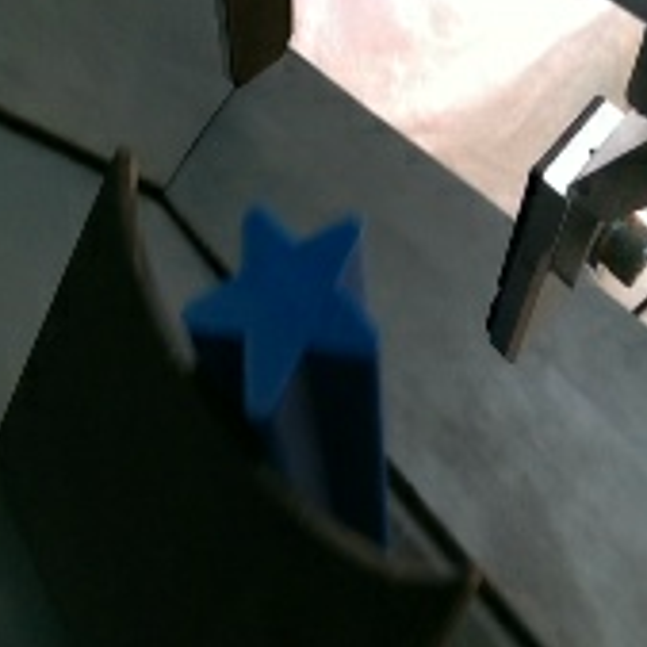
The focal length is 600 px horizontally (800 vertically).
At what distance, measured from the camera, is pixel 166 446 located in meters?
0.134

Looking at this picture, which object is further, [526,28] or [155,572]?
[526,28]

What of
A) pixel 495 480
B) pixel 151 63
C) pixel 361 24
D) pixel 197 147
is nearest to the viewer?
pixel 495 480

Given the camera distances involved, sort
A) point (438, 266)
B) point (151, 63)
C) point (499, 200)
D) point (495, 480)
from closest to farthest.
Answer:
point (495, 480) → point (438, 266) → point (151, 63) → point (499, 200)

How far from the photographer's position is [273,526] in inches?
4.59

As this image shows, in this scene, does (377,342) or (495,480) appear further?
(495,480)

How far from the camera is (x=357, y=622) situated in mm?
106

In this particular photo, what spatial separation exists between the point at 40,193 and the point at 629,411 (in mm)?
366

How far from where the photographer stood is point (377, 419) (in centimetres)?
13.3

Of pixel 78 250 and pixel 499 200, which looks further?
pixel 499 200

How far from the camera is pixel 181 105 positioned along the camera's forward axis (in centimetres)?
51.1

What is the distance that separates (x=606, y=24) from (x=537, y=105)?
78 millimetres

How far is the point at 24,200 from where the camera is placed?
316 millimetres

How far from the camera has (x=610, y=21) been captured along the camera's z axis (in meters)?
0.526

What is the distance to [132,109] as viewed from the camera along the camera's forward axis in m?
0.465

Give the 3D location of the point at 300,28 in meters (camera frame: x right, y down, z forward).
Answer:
(-0.028, -0.270, 0.720)

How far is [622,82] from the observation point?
0.515 metres

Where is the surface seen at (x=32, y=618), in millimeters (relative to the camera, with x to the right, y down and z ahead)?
(-67, 51, 141)

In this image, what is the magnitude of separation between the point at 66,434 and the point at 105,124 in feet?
1.091

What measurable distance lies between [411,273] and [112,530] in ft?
1.051

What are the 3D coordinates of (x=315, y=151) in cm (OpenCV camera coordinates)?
(-0.6, -11.2, 51.5)

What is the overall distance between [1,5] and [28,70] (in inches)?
1.29

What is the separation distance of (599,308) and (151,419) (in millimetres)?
365
